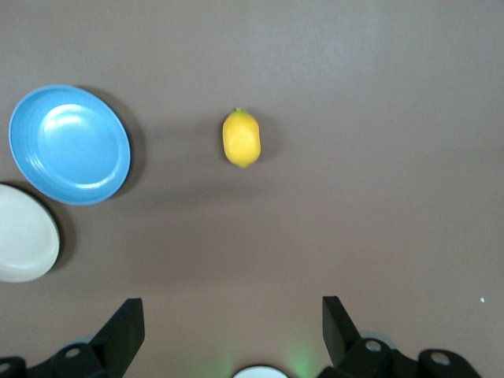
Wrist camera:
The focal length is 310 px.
The true length of the lemon, not its pixel size, is 4 in.
To fit around the lemon, the fingers should spread 2 in.
